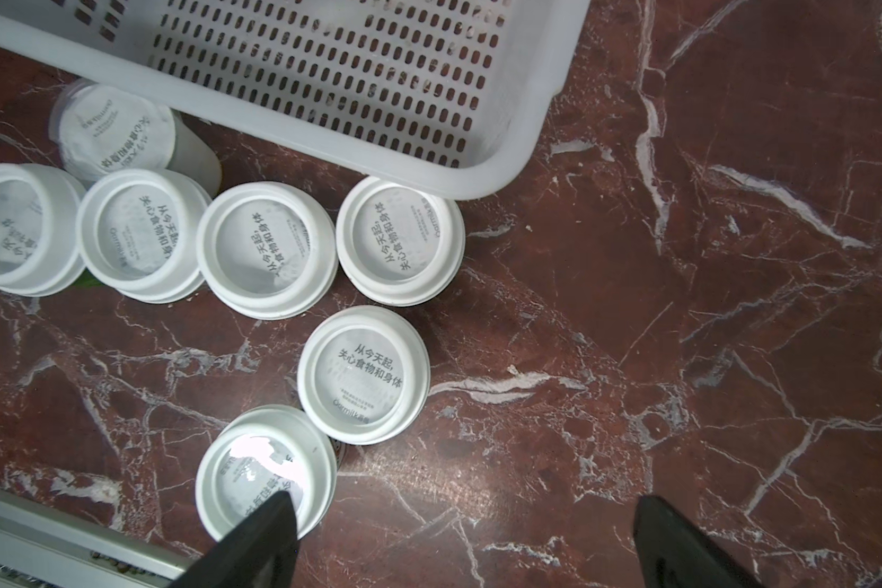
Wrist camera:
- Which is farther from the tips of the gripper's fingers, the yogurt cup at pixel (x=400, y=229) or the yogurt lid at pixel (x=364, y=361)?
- the yogurt cup
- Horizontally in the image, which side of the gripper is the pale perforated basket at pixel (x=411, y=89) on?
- left
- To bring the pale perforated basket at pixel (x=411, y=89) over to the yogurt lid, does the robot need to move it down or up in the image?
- down
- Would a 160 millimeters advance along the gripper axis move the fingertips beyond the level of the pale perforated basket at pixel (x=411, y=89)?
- no
